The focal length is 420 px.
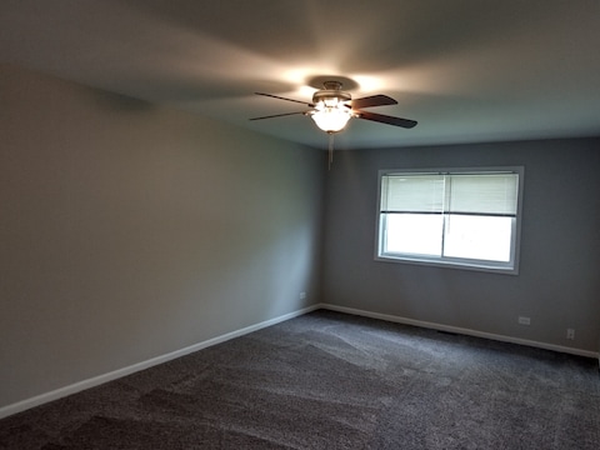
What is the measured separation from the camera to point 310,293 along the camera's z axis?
6200mm

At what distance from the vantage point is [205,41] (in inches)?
94.8

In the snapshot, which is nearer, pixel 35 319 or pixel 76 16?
pixel 76 16

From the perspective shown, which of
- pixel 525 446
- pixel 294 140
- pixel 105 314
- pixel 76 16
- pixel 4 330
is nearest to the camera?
pixel 76 16

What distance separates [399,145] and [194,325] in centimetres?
337

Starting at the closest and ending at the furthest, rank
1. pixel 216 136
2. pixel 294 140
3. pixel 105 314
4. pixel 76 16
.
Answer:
1. pixel 76 16
2. pixel 105 314
3. pixel 216 136
4. pixel 294 140

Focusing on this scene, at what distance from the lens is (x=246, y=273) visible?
5084 mm

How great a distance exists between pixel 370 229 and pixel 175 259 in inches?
110

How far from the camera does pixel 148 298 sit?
13.3 ft

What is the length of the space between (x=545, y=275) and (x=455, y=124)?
6.86 ft

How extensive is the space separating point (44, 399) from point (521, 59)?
159 inches

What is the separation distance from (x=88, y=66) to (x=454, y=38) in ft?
7.90

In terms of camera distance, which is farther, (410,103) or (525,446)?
(410,103)

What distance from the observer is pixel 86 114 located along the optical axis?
3.48 meters

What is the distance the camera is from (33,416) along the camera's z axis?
3124 millimetres

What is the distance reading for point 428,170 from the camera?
17.6 ft

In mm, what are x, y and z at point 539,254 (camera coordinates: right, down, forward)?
(2769, 341, 4609)

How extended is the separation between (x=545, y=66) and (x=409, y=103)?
1121 millimetres

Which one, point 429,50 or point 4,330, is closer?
point 429,50

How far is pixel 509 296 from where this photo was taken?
189 inches

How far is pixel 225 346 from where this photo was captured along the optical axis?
460 centimetres

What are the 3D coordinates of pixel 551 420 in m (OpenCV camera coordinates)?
(1.88, 1.46, 2.97)

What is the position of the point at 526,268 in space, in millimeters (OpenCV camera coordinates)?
(2662, 507, 4690)
